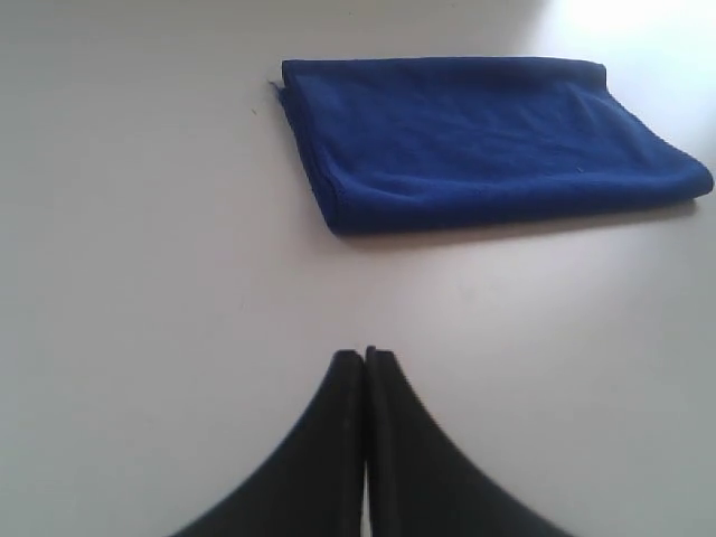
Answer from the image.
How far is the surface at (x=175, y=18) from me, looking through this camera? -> 431mm.
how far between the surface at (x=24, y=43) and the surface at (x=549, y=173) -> 354mm.
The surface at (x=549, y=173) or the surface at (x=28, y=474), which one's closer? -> The surface at (x=28, y=474).
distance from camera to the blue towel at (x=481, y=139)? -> 358mm.
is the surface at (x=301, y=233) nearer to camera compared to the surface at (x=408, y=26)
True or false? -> True.
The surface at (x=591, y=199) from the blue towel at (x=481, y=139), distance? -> 77mm.
